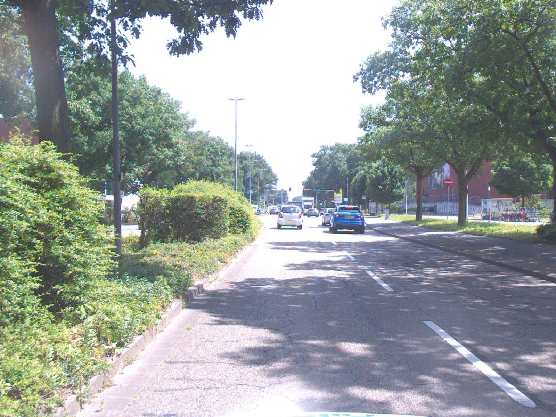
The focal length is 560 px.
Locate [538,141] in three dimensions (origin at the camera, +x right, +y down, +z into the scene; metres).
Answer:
(9.19, -2.24, 19.43)

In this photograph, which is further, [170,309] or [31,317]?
[170,309]

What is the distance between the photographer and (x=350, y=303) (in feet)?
28.7

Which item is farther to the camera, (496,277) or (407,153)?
(407,153)

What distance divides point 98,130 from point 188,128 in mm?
22369

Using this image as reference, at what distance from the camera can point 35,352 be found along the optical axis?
168 inches

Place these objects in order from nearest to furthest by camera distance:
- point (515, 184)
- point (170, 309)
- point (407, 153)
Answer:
1. point (170, 309)
2. point (407, 153)
3. point (515, 184)

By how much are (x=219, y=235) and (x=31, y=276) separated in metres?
13.3

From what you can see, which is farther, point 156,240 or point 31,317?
point 156,240

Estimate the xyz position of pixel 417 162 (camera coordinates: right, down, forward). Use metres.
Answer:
(9.63, -3.02, 38.46)

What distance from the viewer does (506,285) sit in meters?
10.7

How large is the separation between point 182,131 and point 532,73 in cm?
5158

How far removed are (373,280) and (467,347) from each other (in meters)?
5.44

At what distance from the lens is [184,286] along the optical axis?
898 cm

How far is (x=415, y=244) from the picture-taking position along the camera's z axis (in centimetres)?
2204

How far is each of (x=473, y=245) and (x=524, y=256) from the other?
420 cm

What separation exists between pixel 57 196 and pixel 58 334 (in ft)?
4.96

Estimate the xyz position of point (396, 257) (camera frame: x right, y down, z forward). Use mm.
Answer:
(3543, 1403, 16691)

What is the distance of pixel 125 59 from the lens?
1110 cm

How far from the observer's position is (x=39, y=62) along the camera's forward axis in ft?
28.6

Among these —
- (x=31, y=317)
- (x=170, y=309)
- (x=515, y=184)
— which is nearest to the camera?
(x=31, y=317)

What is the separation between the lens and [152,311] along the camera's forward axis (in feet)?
22.0

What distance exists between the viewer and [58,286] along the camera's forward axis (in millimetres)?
5583
